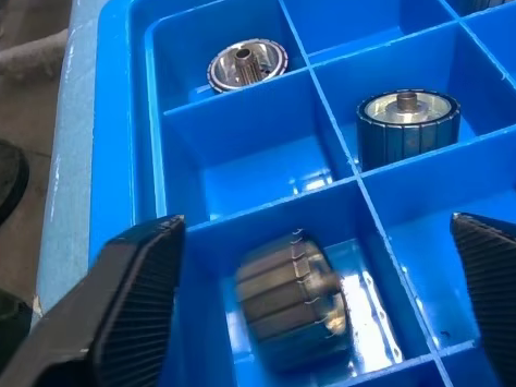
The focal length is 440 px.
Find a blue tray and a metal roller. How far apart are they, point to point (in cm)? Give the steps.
Blue tray: at (360, 0), depth ~ 19.0 cm
Metal roller: at (404, 122), depth ~ 14.1 cm
Offset across the image ~ 5.9 cm
Depth offset = 19.0 - 14.1 = 4.9 cm
Straight-line distance = sqrt(offset across the image**2 + depth offset**2) = sqrt(5.9**2 + 4.9**2) = 7.7 cm
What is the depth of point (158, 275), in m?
0.08
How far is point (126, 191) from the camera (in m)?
0.12
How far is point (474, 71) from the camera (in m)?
0.15
